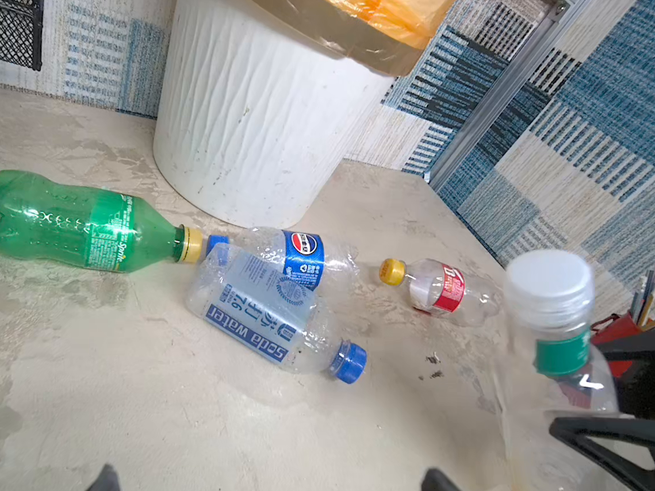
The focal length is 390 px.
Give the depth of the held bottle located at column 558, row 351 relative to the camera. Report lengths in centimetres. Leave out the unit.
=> 24.1
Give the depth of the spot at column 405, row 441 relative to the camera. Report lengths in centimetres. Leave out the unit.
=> 35.7
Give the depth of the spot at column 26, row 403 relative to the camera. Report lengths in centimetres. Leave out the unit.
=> 21.2
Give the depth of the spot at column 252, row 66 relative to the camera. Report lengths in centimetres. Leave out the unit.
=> 33.7
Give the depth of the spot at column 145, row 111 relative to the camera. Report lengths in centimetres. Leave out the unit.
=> 52.4
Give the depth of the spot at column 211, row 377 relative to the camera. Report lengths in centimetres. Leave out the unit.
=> 29.5
